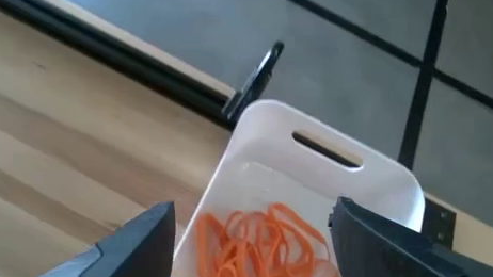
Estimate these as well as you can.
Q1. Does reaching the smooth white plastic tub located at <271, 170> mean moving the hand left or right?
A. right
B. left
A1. A.

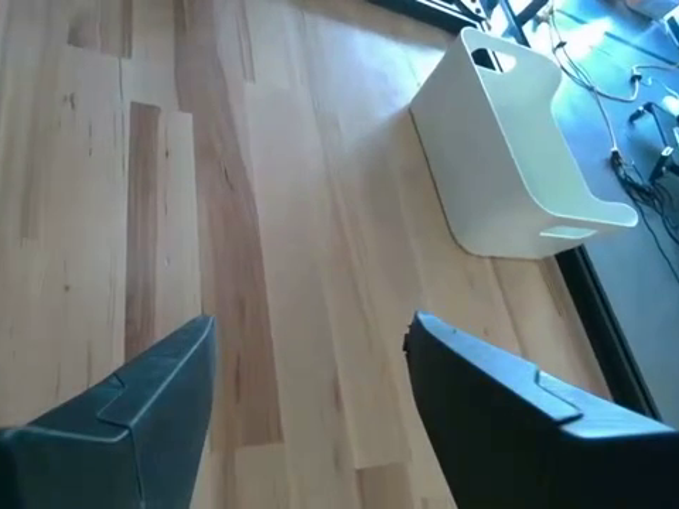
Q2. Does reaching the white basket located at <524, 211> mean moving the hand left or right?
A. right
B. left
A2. A.

